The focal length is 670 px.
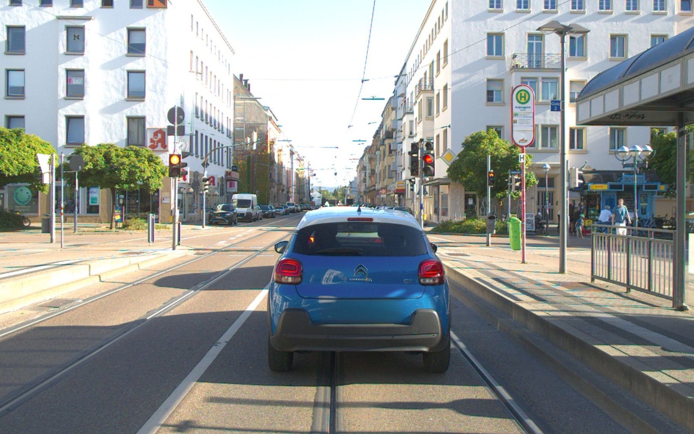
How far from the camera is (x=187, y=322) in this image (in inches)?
347

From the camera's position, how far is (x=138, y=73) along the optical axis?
1890 inches

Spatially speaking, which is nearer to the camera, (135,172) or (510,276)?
(510,276)

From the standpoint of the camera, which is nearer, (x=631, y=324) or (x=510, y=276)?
(x=631, y=324)

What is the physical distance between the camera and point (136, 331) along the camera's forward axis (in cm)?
829

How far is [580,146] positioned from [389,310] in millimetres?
46799

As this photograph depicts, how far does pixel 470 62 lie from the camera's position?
48101mm

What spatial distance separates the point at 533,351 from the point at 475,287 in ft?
13.5

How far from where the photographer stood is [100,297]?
11.3 metres

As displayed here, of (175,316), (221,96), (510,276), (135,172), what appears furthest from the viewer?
(221,96)

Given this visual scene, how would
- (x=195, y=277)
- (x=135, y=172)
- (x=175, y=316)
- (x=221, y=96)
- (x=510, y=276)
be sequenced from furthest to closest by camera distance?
(x=221, y=96)
(x=135, y=172)
(x=195, y=277)
(x=510, y=276)
(x=175, y=316)

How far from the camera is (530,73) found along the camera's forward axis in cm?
4736

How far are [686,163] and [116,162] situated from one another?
113 feet

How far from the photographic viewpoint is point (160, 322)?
888 cm

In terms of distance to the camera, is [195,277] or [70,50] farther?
[70,50]

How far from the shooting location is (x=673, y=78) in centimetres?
604

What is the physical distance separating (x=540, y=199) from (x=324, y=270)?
4537 centimetres

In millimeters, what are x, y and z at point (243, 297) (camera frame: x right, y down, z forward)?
(-1716, 1266, 11134)

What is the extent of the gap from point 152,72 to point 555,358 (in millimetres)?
45744

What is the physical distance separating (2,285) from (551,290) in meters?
8.01

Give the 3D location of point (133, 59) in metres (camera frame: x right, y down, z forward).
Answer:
(-15.15, -10.70, 47.75)

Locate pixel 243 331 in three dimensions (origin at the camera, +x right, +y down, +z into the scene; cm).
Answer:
(-126, 132, 817)

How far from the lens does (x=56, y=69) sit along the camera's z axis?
47.7 metres
